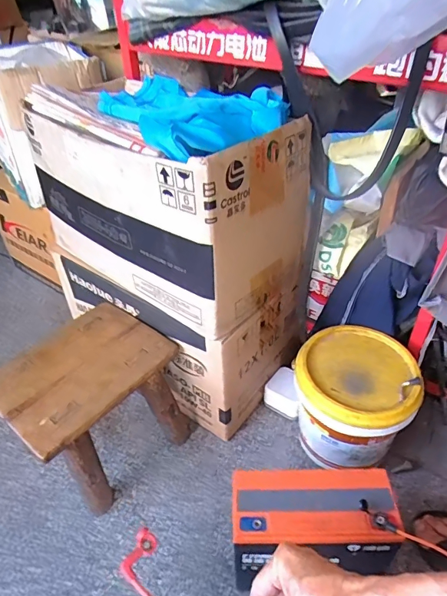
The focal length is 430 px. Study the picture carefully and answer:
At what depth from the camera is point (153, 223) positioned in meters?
0.525

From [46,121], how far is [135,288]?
25.9 centimetres

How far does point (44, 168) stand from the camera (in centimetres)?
67.2

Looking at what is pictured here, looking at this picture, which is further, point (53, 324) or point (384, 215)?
point (53, 324)

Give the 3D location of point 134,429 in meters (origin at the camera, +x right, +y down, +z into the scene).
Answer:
(-0.156, 0.232, 0.755)

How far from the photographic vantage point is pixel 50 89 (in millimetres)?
612

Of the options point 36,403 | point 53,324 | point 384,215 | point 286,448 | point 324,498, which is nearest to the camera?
point 324,498

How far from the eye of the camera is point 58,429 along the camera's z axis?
53.3cm

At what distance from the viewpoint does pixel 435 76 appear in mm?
477

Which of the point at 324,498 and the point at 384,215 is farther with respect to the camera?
the point at 384,215

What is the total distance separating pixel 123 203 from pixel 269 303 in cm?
25.5

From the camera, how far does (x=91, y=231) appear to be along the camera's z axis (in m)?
0.649

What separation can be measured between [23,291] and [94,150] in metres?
0.691

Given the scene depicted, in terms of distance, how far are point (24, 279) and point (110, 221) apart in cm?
66.5

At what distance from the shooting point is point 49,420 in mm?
541

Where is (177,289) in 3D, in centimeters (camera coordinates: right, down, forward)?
(-6.1, -1.2, 56.8)

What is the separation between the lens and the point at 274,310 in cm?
67.0

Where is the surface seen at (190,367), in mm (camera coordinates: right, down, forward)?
(-51, 108, 669)

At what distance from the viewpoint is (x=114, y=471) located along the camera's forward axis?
69.0 centimetres

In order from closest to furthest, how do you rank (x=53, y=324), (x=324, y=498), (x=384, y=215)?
(x=324, y=498) < (x=384, y=215) < (x=53, y=324)

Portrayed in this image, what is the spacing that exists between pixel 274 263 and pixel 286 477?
28.1 cm

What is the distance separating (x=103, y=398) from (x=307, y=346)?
30.6 cm
